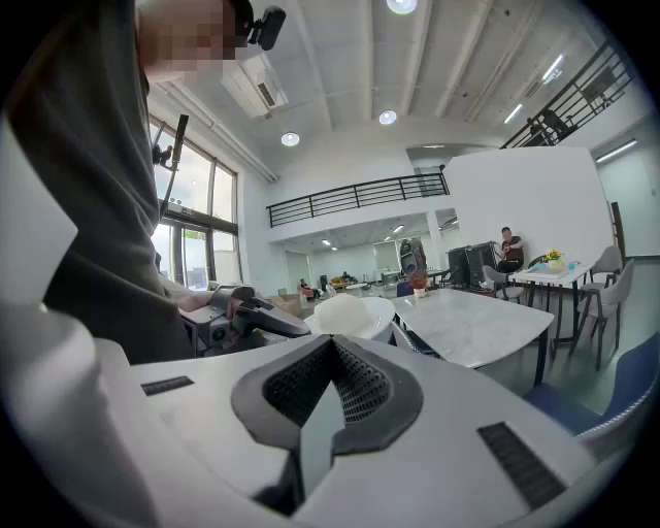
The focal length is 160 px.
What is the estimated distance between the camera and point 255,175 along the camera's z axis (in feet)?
14.986

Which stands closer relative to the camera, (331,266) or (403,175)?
(403,175)

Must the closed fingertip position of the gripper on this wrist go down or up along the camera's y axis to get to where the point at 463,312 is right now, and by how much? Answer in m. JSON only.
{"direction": "down", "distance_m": 0.266}

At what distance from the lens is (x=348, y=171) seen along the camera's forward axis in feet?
15.664

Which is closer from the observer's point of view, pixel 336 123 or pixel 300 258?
pixel 336 123

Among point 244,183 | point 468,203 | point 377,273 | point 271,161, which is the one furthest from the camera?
point 377,273

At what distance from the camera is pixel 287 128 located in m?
4.138

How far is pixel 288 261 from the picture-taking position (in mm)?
6416

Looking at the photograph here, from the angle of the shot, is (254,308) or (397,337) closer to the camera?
(254,308)

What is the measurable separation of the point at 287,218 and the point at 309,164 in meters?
2.091

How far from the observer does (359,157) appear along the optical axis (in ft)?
15.491

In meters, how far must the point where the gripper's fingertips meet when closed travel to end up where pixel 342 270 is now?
7.474

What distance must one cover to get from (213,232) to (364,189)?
14.699 ft

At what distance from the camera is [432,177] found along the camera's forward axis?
4423mm

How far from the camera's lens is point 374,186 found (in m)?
4.656

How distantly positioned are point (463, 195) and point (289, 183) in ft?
18.372

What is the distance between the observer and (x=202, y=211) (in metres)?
2.958

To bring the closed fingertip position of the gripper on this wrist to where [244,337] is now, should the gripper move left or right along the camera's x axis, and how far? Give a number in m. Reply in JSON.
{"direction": "left", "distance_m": 0.121}

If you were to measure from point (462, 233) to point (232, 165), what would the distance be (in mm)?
7121

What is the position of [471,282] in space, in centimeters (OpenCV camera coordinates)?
(327.4, 52.8, 290.0)

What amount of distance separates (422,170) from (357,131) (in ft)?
10.077

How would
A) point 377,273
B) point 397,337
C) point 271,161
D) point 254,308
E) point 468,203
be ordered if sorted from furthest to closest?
point 377,273, point 271,161, point 468,203, point 397,337, point 254,308

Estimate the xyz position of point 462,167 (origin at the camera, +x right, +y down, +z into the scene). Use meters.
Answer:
(3.640, -2.563, 3.192)

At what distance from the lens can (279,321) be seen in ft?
0.657

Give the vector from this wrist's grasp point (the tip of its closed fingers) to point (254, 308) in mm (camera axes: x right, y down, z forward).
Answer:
(-104, 18, 97)

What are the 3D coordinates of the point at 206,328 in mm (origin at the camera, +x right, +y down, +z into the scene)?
(-142, 79, 141)

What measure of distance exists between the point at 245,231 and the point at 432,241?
5.561 m
